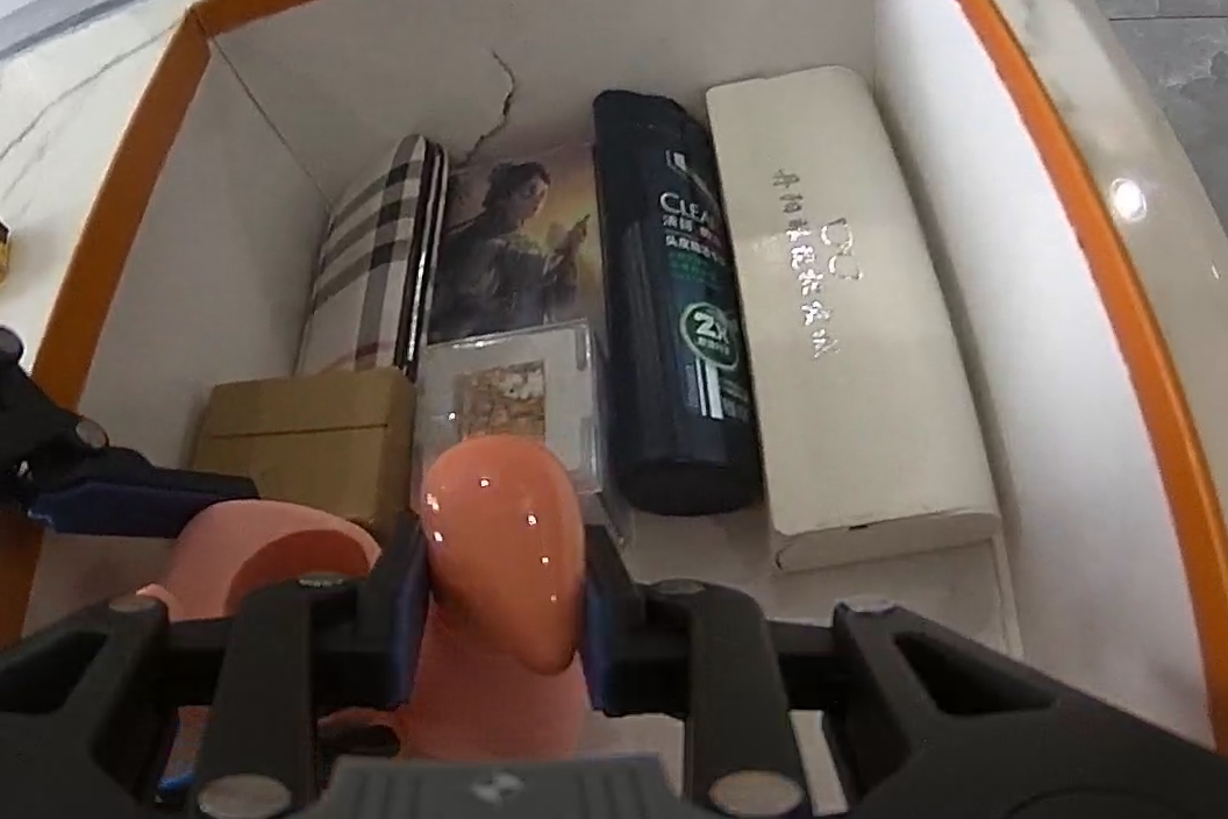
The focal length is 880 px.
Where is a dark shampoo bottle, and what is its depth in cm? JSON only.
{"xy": [676, 301], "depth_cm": 23.4}
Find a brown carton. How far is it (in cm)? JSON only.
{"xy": [304, 441], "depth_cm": 21.7}
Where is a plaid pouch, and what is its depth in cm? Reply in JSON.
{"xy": [368, 255], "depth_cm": 27.2}
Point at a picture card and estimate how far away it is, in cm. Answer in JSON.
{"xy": [519, 243], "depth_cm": 27.5}
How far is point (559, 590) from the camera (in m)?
0.114
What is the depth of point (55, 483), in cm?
13.6
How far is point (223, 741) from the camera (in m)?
0.064
